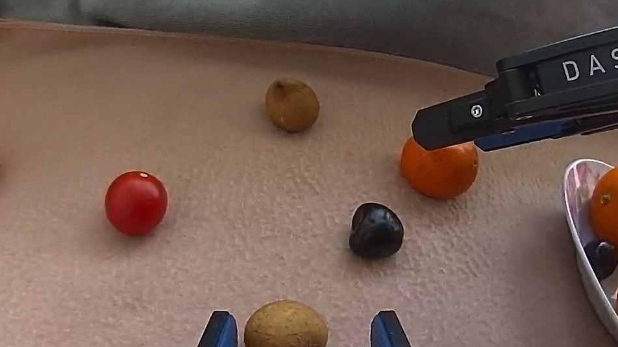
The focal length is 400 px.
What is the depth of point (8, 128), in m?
0.162
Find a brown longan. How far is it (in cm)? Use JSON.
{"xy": [285, 335], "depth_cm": 12.0}
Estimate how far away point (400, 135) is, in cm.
23.1
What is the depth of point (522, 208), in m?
0.221
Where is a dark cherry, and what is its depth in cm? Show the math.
Location: (375, 231)
Edges: (376, 202), (376, 259)
Size in the image = 259 - 202 = 57 px
Actual size ~ 2.4 cm
Distance = focal length * actual size / size in the image = 400 * 2.4 / 57 = 16.8 cm
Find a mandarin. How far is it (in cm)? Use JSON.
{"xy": [440, 168], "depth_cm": 18.7}
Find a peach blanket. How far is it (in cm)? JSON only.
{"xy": [52, 294], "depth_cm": 12.3}
